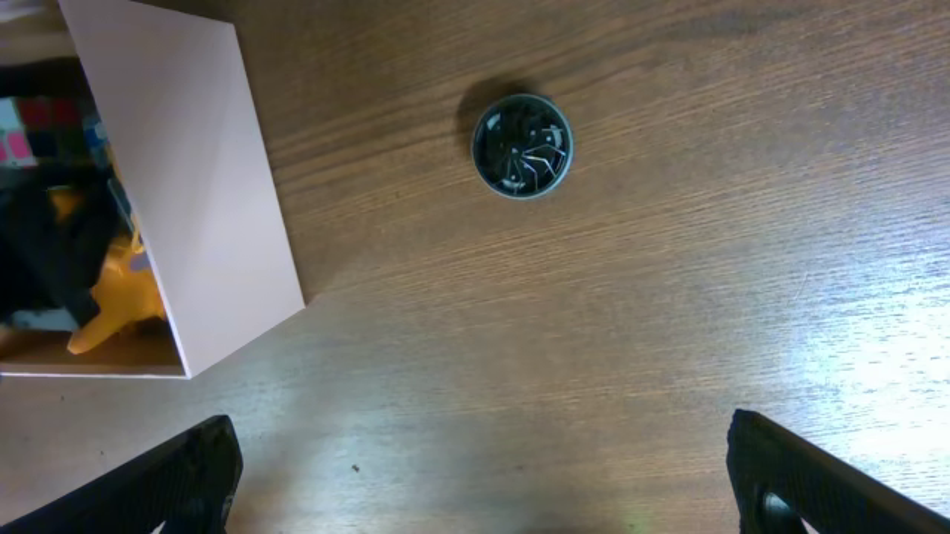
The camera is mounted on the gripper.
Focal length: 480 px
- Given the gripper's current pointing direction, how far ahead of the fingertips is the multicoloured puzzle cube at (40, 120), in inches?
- 9.4 in along the approach axis.
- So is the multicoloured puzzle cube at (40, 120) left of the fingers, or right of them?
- Pretty sure it's left.
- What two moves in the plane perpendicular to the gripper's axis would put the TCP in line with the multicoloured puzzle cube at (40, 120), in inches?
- Shift 10.8 in left and 1.1 in up.
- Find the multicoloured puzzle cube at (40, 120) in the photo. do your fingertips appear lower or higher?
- The fingertips are lower in the photo.
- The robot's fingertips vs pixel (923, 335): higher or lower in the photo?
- In the photo, the robot's fingertips appear lower than pixel (923, 335).
